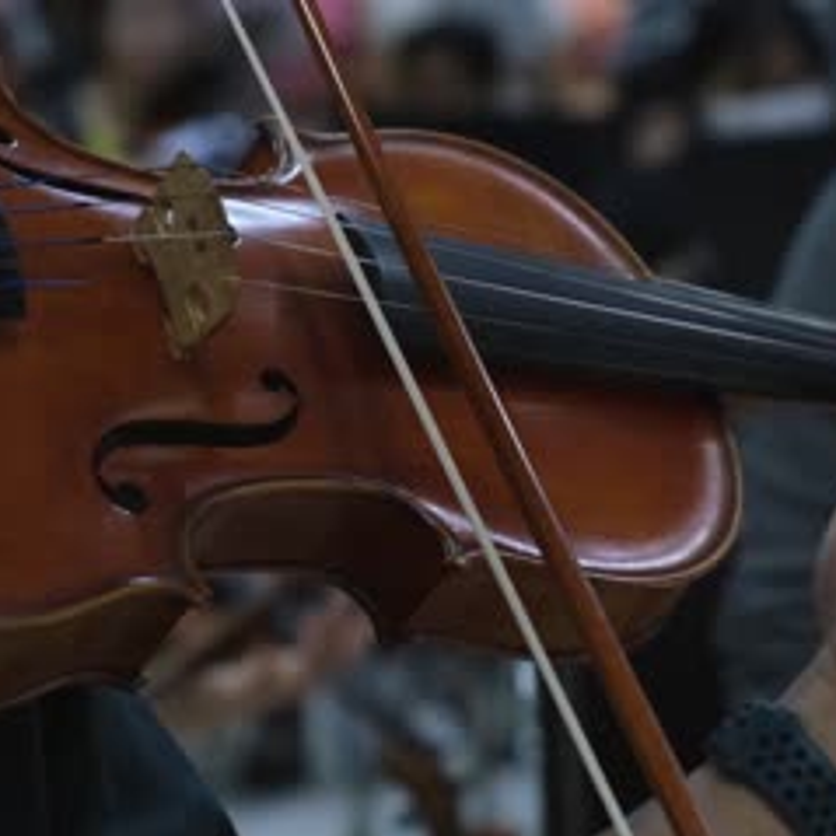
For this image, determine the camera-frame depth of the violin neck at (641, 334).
38.1 inches.
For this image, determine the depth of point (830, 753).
37.7 inches.
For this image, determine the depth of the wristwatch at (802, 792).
37.1 inches.
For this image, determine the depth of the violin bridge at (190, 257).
35.0 inches.
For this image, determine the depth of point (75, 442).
33.9 inches.
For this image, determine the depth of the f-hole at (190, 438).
34.9 inches.
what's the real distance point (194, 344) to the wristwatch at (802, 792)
7.7 inches.
